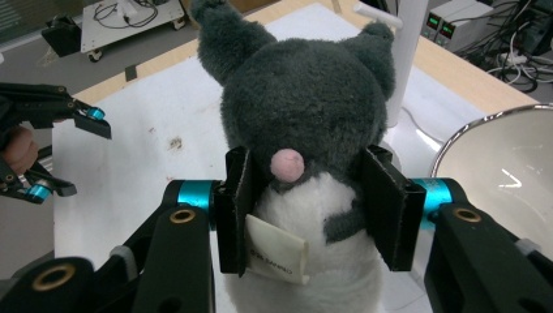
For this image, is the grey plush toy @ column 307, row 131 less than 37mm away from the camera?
no
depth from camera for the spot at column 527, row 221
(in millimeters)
238mm
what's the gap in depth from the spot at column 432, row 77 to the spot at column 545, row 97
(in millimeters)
717mm
